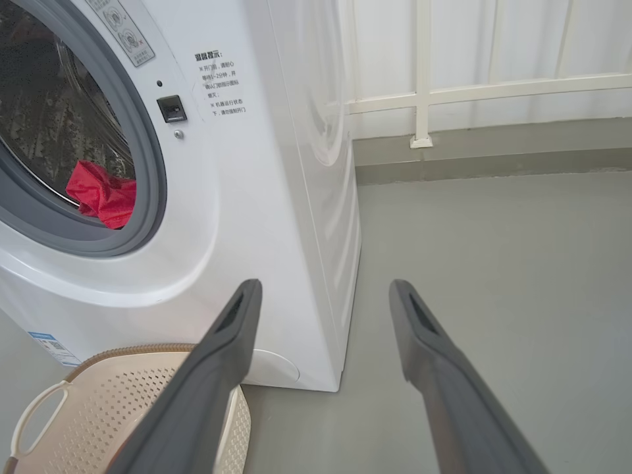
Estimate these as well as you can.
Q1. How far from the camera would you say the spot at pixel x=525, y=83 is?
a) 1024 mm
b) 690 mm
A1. a) 1024 mm

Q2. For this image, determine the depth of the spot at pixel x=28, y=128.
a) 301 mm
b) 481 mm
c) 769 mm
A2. b) 481 mm

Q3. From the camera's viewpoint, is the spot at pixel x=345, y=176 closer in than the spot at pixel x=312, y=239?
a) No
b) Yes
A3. a) No

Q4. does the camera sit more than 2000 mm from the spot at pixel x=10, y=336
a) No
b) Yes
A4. a) No

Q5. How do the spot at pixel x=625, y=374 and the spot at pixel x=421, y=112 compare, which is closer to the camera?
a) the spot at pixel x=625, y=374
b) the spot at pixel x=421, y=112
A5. a) the spot at pixel x=625, y=374

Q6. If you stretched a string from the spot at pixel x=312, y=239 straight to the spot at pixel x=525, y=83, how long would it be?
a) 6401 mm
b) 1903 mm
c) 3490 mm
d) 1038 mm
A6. d) 1038 mm

